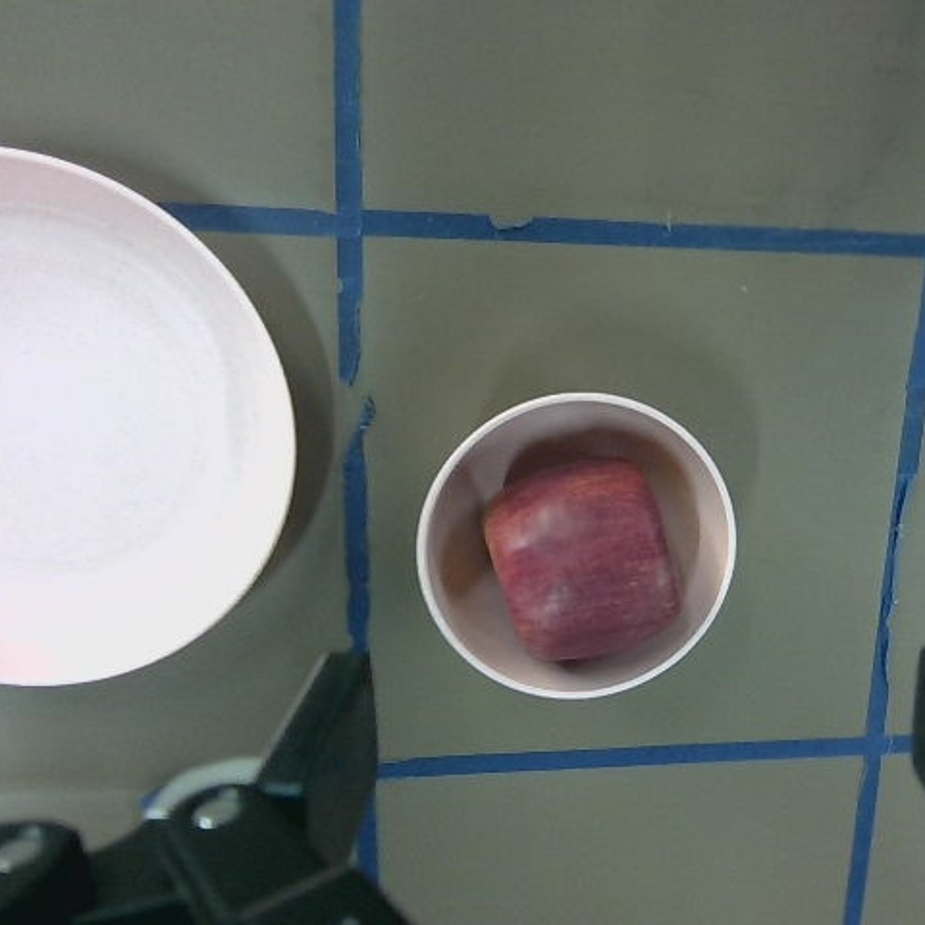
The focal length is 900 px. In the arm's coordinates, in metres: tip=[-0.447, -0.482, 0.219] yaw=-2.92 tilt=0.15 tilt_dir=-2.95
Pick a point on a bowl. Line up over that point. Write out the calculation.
Bowl: at (575, 424)
Spot straight below the gripper: (536, 446)
Error right in the image ~ 0.016 m
Error up in the image ~ 0.009 m
Image right, in the arm's axes = (cos(yaw), sin(yaw)) = (cos(-2.92), sin(-2.92)) = (-0.976, -0.220)
Image up, in the arm's axes = (-sin(yaw), cos(yaw)) = (0.220, -0.976)
Move = error right * image right + error up * image up = 0.016 * (-0.976, -0.220) + 0.009 * (0.220, -0.976) = (-0.014, -0.012) m
Goal = tip + move = (-0.447, -0.482) + (-0.014, -0.012) = (-0.461, -0.494) m
Distance to move = sqrt((-0.014)**2 + (-0.012)**2) = 0.018 m
Lined up before the move (within 0.02 m)? 0.018 < 0.02, so yes
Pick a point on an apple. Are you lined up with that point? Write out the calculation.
Apple: at (575, 540)
Spot straight below the gripper: (536, 446)
Error right in the image ~ 0.008 m
Error up in the image ~ -0.023 m
Image right, in the arm's axes = (cos(yaw), sin(yaw)) = (cos(-2.92), sin(-2.92)) = (-0.976, -0.220)
Image up, in the arm's axes = (-sin(yaw), cos(yaw)) = (0.220, -0.976)
Move = error right * image right + error up * image up = 0.008 * (-0.976, -0.220) + (-0.023) * (0.220, -0.976) = (-0.013, 0.021) m
Goal = tip + move = (-0.447, -0.482) + (-0.013, 0.021) = (-0.460, -0.461) m
Distance to move = sqrt((-0.013)**2 + 0.021**2) = 0.025 m
Lined up (within 0.02 m)? 0.025 >= 0.02, so no
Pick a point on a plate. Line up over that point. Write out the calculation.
Plate: at (122, 428)
Spot straight below the gripper: (536, 446)
Error right in the image ~ -0.159 m
Error up in the image ~ 0.013 m
Image right, in the arm's axes = (cos(yaw), sin(yaw)) = (cos(-2.92), sin(-2.92)) = (-0.976, -0.220)
Image up, in the arm's axes = (-sin(yaw), cos(yaw)) = (0.220, -0.976)
Move = error right * image right + error up * image up = -0.159 * (-0.976, -0.220) + 0.013 * (0.220, -0.976) = (0.158, 0.022) m
Goal = tip + move = (-0.447, -0.482) + (0.158, 0.022) = (-0.289, -0.460) m
Distance to move = sqrt(0.158**2 + 0.022**2) = 0.160 m
Lined up before the move (within 0.02 m)? 0.160 >= 0.02, so no
